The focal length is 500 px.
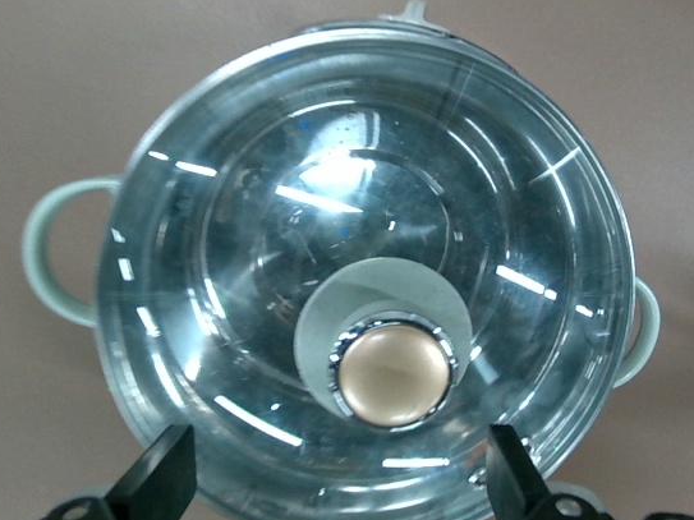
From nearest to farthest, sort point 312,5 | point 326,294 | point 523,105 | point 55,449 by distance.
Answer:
point 326,294 < point 523,105 < point 312,5 < point 55,449

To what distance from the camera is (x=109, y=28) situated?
309mm

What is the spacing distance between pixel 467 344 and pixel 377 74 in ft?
0.38

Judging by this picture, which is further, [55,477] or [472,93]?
[55,477]

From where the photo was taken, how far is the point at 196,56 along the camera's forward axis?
0.32 metres

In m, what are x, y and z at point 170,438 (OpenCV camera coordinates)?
(-0.049, 0.050, 0.140)

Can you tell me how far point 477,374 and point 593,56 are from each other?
0.765ft

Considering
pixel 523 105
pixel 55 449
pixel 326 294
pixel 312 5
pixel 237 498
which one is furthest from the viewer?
pixel 55 449

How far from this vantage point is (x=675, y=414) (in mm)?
405

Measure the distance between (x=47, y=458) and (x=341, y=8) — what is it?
15.25 inches

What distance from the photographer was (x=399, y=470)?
0.25m

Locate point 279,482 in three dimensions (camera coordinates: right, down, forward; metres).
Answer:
(-0.033, 0.108, 0.245)

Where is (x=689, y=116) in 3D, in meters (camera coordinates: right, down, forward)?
(0.248, -0.104, 0.340)

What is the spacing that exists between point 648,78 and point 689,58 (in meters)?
0.03

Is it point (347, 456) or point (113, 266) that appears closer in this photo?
point (113, 266)

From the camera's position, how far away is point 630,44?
325 mm

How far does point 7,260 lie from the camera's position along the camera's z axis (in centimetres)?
34.5

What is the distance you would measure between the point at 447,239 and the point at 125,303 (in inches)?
6.49

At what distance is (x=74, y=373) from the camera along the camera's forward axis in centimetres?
36.9

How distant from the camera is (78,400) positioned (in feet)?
1.23

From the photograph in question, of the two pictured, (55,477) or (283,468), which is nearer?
(283,468)

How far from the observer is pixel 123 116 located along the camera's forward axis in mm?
324

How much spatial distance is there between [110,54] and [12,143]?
87 millimetres
